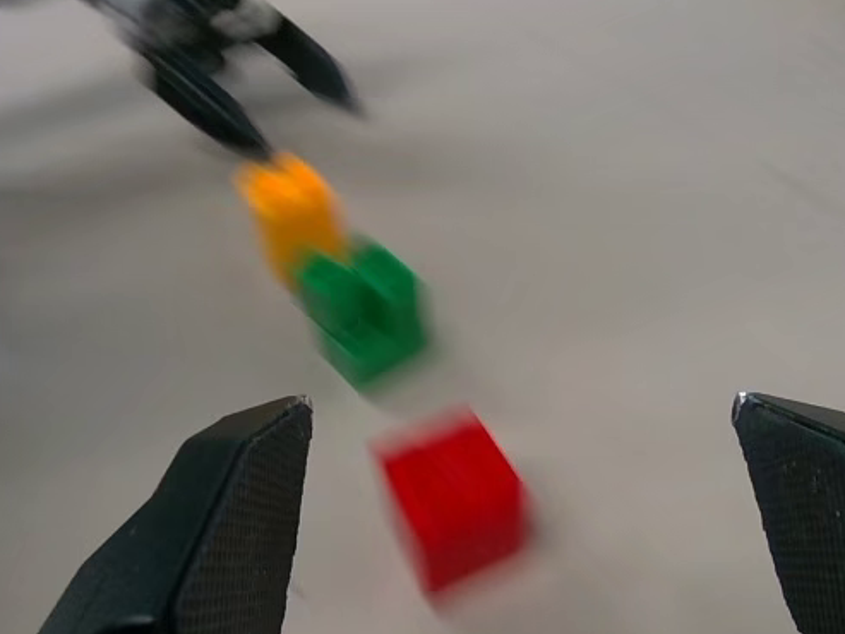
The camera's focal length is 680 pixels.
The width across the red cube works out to 3.0 centimeters.
